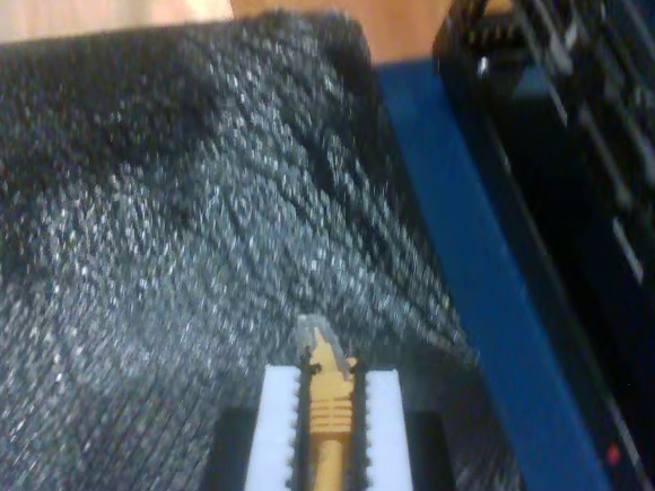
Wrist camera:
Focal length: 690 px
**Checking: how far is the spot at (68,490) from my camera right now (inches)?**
roughly 15.5 in

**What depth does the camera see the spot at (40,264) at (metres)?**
roughly 0.432 m

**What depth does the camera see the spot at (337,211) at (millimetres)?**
roughly 478 mm

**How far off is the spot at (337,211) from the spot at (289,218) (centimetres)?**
roughly 3.4 cm

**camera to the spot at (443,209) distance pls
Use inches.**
roughly 20.4 in

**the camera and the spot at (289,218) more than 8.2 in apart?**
yep

